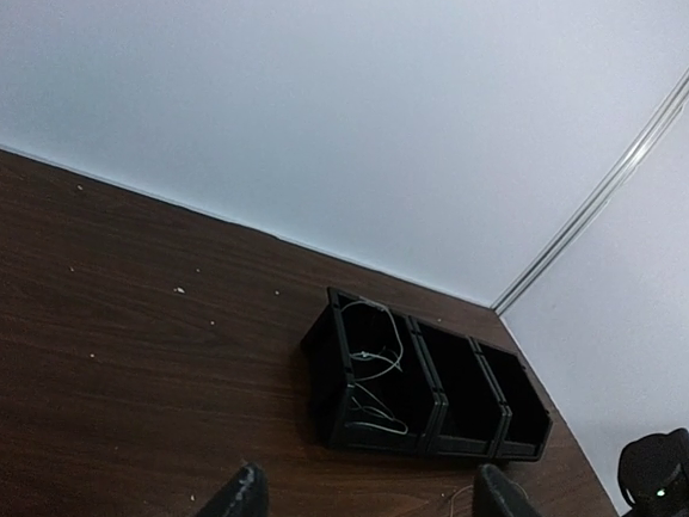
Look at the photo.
Given the spot at column 166, row 336 and the spot at column 38, row 351, the farther one from the lens is the spot at column 166, row 336.
Compared with the spot at column 191, row 422, the spot at column 96, row 0 is farther from the lens by 2in.
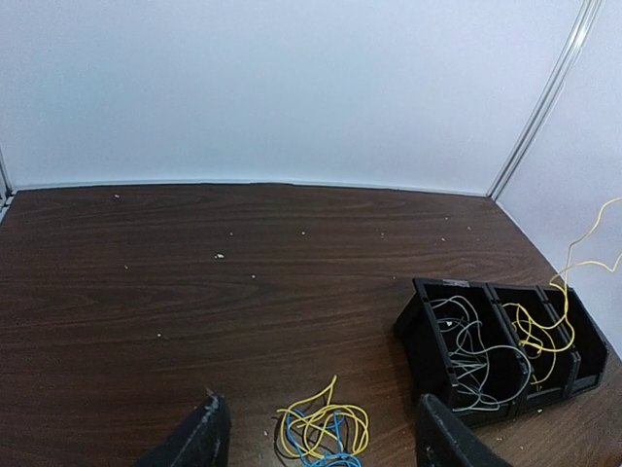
Given the spot at column 350, row 89 and the spot at column 201, row 326, the farther one from the lens is the spot at column 350, row 89.
Compared with the spot at column 318, row 66, the spot at column 364, row 196 is farther from the lens by 6in.
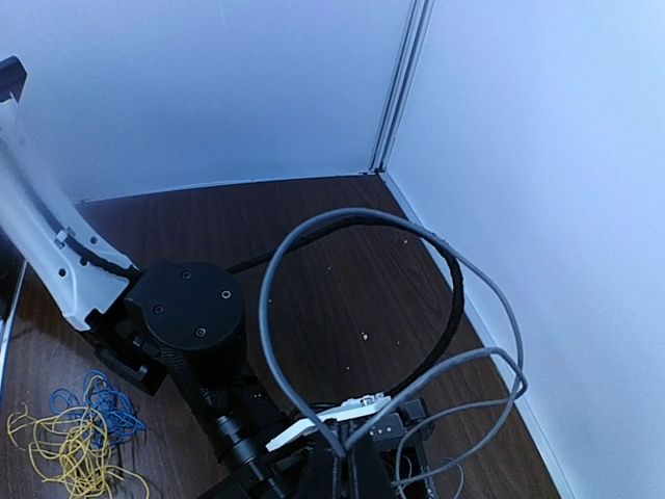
Given the spot at column 78, row 486 and the spot at column 323, row 332, the farther one from the lens is the spot at column 323, row 332.
